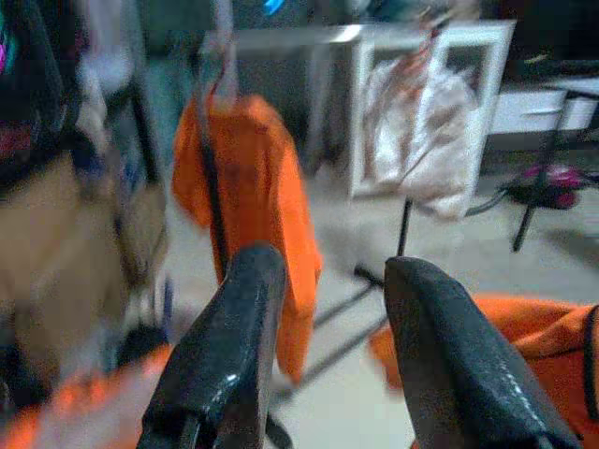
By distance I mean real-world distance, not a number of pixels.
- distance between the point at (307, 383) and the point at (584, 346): 87.7 centimeters.
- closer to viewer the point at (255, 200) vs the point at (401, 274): The point at (401, 274).
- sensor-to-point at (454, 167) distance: 97.4 centimeters.
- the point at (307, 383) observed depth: 100.7 centimeters.
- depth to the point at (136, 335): 103.7 centimeters.
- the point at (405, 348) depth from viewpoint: 8.4 centimeters.
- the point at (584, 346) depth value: 21.7 centimeters.
